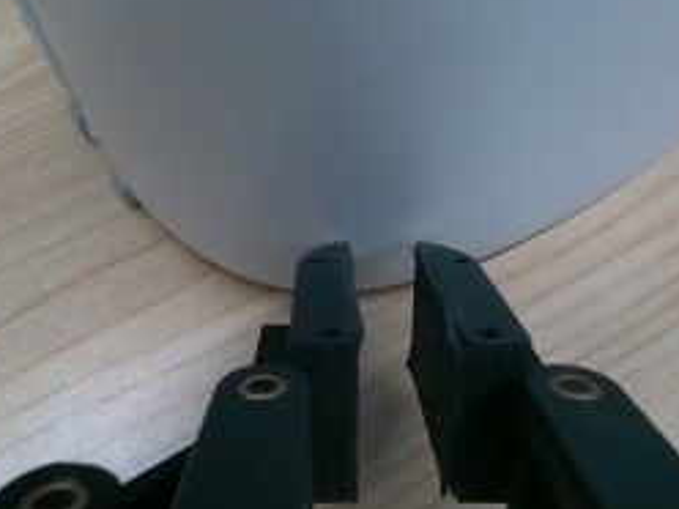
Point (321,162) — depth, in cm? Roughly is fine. approx. 13 cm
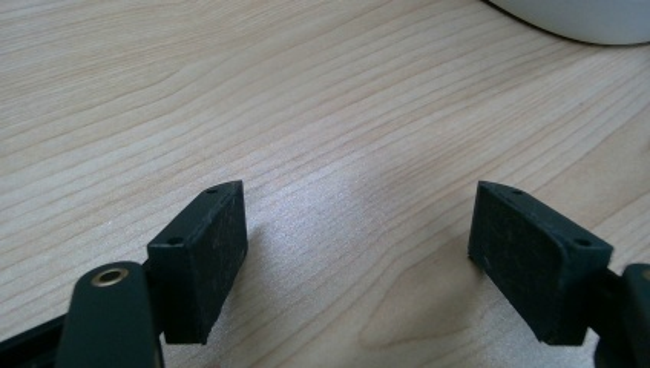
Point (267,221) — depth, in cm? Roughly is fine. approx. 14 cm
